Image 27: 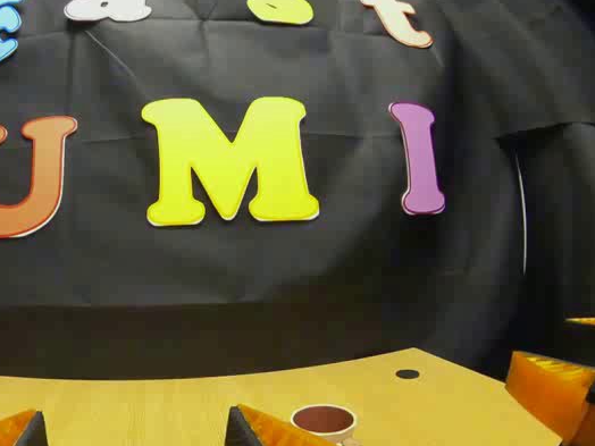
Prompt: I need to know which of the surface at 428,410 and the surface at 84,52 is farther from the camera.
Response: The surface at 84,52.

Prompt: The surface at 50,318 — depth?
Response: 51.1 cm.

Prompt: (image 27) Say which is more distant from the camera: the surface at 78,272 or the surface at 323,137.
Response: The surface at 323,137.

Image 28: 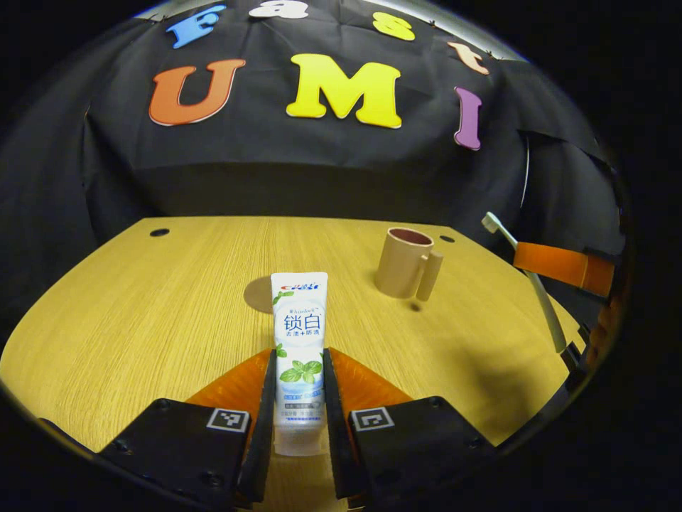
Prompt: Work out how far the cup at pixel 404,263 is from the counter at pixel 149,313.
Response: 34.8 cm.

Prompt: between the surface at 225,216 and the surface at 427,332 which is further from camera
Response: The surface at 225,216.

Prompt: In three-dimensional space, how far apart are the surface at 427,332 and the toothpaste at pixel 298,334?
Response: 21.5 cm.

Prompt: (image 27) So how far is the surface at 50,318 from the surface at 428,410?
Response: 70.4 cm.

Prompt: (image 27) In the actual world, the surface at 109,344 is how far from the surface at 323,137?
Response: 66.3 cm.

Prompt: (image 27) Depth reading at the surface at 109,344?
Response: 55.3 cm.

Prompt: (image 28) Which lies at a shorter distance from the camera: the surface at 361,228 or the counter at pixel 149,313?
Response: The counter at pixel 149,313.

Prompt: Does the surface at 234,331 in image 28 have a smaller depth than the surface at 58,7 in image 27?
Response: Yes.

